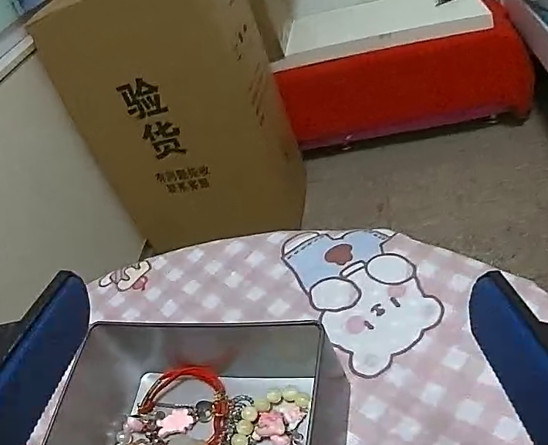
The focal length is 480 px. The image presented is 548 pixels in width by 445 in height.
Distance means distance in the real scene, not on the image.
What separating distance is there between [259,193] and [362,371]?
0.97 metres

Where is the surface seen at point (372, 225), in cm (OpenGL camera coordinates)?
(27.5, -1.2, -132.4)

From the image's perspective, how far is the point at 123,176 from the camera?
123.8 cm

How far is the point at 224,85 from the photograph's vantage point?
1.01 meters

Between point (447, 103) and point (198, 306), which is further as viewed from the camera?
point (447, 103)

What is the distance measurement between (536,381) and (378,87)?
1.34 m

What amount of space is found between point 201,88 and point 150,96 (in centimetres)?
12.4

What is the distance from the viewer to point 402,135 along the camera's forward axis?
1546mm

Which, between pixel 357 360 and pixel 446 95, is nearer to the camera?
pixel 357 360

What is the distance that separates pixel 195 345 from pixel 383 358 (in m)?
0.11

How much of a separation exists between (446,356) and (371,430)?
6.1cm

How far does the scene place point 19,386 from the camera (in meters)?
0.08

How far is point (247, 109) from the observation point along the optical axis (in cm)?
105.6

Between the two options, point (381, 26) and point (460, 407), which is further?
point (381, 26)

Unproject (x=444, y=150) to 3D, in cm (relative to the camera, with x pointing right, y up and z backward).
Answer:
(54.1, 21.8, -143.1)

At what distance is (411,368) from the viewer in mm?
263

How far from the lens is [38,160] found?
101.7cm

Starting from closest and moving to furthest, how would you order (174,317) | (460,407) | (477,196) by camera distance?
(460,407) < (174,317) < (477,196)

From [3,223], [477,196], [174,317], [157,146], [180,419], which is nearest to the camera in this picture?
[180,419]

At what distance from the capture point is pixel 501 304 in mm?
97

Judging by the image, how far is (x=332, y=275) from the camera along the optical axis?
0.33 meters

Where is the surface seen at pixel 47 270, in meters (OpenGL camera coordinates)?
(-0.521, -0.126, -1.018)

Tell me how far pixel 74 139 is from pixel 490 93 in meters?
1.20
